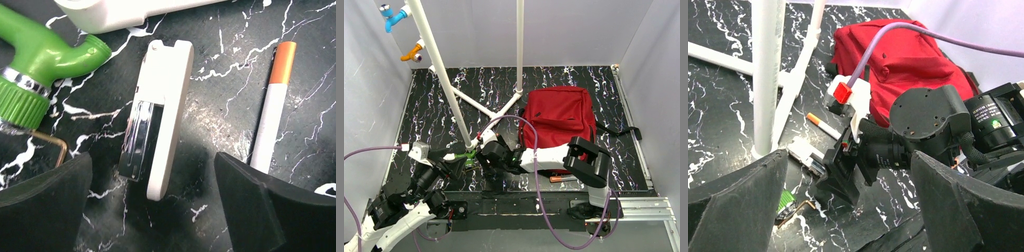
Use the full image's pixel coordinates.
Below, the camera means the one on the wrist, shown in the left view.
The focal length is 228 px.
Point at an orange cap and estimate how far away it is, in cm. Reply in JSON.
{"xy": [283, 63], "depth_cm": 15.8}
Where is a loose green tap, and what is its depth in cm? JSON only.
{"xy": [29, 68], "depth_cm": 14.0}
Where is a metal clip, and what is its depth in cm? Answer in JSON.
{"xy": [140, 134], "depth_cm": 14.6}
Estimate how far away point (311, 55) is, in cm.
16.7
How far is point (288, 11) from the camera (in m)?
0.166
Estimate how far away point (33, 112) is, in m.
0.142
